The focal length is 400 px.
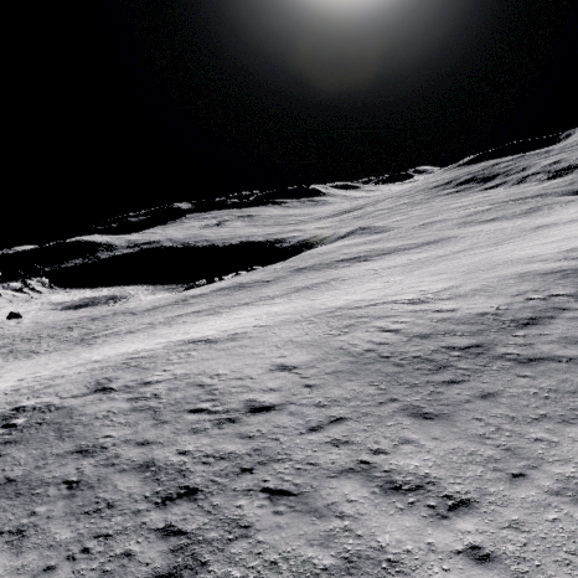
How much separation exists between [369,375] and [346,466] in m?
4.56

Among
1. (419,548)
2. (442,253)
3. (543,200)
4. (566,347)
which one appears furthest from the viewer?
(543,200)

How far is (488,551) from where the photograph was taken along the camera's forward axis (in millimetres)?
5841

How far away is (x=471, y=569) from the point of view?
18.4 feet

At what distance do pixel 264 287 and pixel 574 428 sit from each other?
44.7m

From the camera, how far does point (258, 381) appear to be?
14.3 metres

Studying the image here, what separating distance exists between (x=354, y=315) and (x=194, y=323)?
18842mm

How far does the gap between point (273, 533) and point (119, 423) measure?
26.2 feet

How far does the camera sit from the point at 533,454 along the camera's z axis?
764 cm

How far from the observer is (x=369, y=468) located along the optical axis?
8379 millimetres

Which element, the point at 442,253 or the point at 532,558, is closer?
the point at 532,558

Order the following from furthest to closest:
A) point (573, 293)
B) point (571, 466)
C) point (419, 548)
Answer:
point (573, 293)
point (571, 466)
point (419, 548)

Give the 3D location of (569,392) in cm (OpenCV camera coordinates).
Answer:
(702, 260, 937)

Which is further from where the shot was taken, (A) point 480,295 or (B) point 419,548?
(A) point 480,295

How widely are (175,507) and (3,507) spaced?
481 centimetres

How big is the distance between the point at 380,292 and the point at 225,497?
19723 millimetres

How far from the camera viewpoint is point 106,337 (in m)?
40.1

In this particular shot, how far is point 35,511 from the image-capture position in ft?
31.2

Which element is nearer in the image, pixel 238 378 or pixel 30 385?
pixel 238 378

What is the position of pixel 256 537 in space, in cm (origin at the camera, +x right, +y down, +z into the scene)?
(-60, 468, 723)

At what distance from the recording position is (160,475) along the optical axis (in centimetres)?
984

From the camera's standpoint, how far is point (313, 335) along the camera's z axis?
60.7 ft

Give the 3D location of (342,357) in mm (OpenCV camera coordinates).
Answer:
(2065, 2634, 14727)
